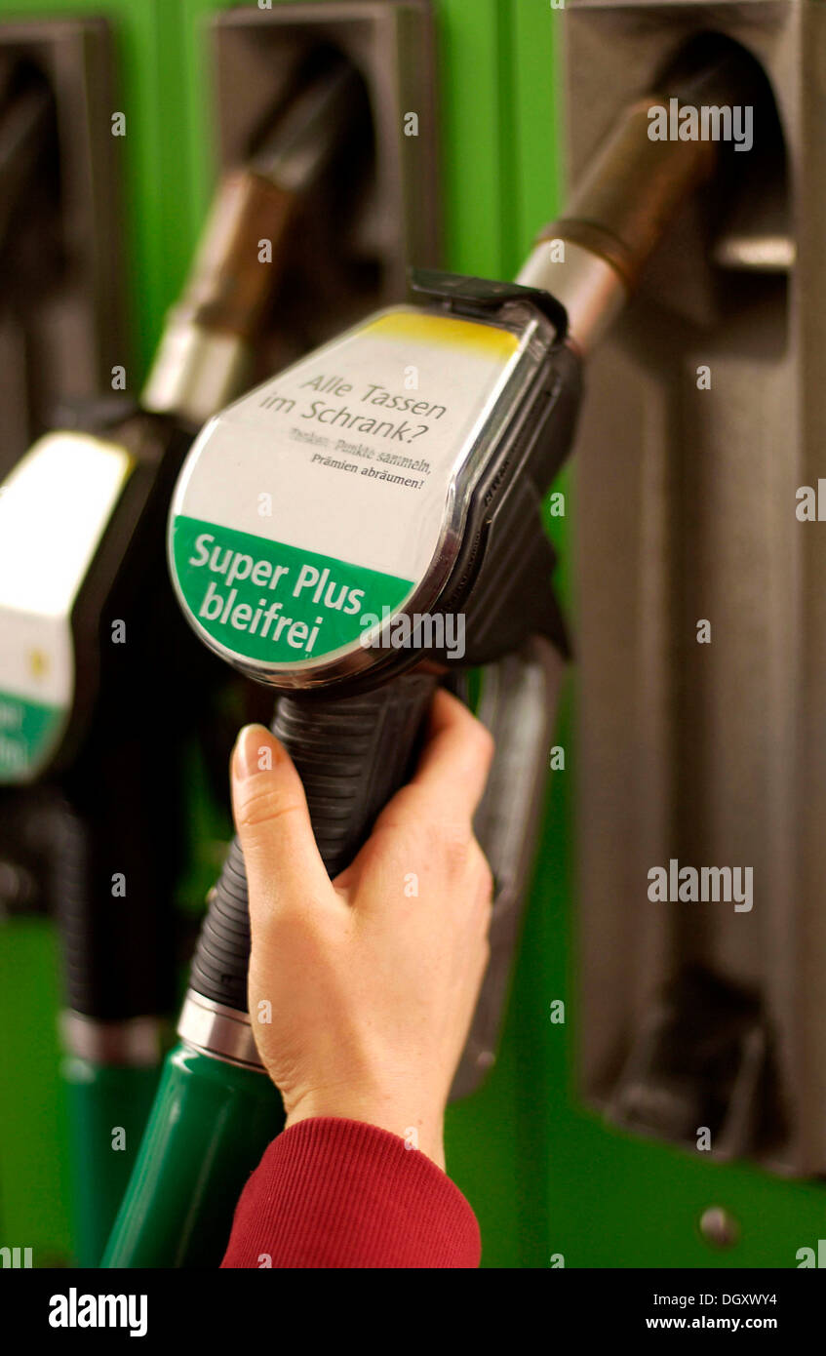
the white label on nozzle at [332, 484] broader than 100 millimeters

no

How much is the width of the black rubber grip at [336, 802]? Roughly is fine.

49 millimeters

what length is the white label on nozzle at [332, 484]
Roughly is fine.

136 millimeters

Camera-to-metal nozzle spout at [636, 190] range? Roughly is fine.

738 millimeters

